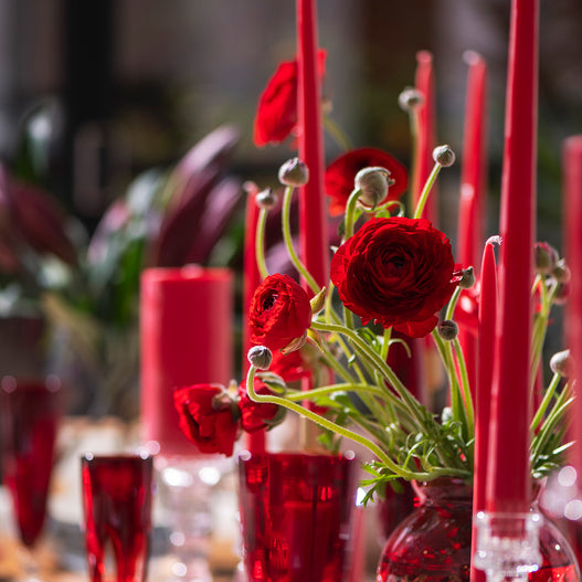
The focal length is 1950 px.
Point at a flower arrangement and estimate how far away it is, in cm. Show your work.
Location: (368, 332)
Endpoints: (252, 303), (570, 392)
Apparent size = √((570 − 252)² + (392 − 303)²) = 330 px
Real size ≈ 18.7 cm
Distance = focal length × real size / apparent size = 1950 × 18.7 / 330 = 110.5 cm
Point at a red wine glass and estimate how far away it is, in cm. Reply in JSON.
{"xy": [117, 542], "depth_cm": 127.6}
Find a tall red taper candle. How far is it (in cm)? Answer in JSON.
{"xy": [517, 228], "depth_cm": 94.3}
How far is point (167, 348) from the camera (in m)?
1.57
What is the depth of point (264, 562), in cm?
94.7
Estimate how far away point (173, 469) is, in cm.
158.2
